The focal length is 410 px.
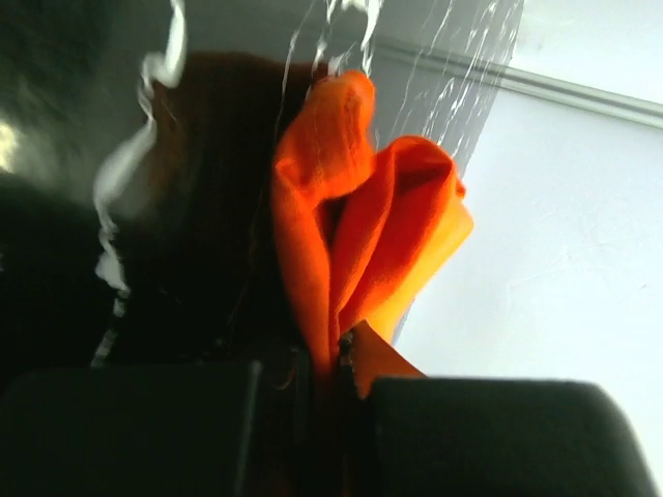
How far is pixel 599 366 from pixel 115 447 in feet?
2.646

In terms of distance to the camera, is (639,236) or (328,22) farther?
(639,236)

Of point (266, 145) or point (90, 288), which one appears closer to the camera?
point (90, 288)

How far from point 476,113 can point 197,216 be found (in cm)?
46.0

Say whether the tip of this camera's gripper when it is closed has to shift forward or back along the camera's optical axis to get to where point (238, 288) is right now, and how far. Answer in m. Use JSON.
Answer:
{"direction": "back", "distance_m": 0.041}

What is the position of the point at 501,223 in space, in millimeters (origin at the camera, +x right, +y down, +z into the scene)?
(298, -51, 710)

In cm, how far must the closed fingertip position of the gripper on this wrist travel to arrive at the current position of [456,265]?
62.7

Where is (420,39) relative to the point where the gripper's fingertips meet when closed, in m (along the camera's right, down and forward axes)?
(0.038, -0.107, 0.016)

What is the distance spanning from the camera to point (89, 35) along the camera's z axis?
0.157ft

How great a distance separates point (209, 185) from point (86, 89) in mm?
31

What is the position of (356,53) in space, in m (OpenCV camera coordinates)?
(0.007, -0.058, 0.116)

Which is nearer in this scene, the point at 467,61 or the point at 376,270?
the point at 376,270

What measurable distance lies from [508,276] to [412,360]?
68.9 cm

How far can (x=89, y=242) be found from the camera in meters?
0.059

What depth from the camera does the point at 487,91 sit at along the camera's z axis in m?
0.496

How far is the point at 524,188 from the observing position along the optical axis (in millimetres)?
697

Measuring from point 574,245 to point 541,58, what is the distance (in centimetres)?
30.6

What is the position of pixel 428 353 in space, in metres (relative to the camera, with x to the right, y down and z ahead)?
(0.179, 0.191, 0.758)

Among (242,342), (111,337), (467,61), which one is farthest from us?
(467,61)

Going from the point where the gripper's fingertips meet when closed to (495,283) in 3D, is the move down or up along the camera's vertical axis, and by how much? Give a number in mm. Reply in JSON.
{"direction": "down", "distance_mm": 36}

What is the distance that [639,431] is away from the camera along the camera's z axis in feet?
0.101

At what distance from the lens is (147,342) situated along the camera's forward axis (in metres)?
0.081

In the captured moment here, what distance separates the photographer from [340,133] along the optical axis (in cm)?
9.0

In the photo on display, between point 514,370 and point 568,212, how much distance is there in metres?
0.289

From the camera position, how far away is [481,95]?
452 mm

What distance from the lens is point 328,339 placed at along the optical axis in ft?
0.311

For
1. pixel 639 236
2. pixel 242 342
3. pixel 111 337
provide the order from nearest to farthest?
1. pixel 111 337
2. pixel 242 342
3. pixel 639 236
